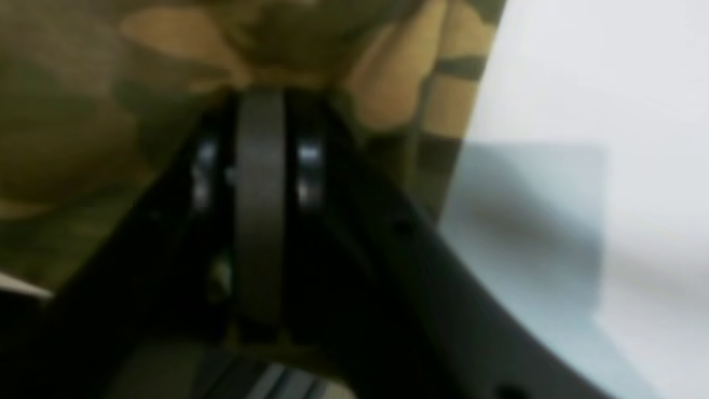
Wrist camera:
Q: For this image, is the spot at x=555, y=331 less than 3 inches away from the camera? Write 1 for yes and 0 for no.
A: 0
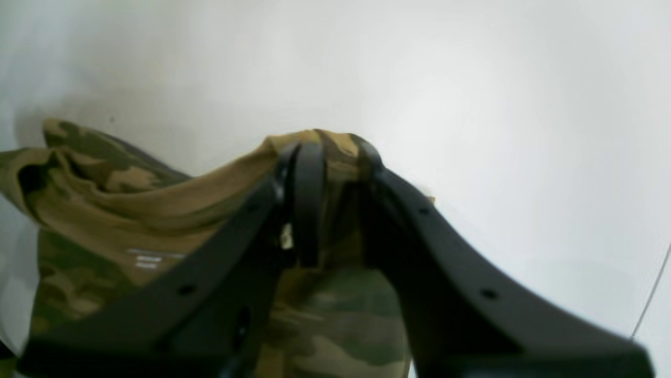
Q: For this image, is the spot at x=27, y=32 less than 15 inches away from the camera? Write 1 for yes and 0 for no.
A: 1
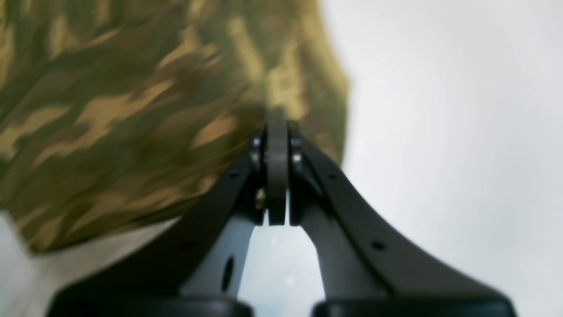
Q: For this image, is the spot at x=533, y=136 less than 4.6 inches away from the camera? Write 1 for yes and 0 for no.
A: 0
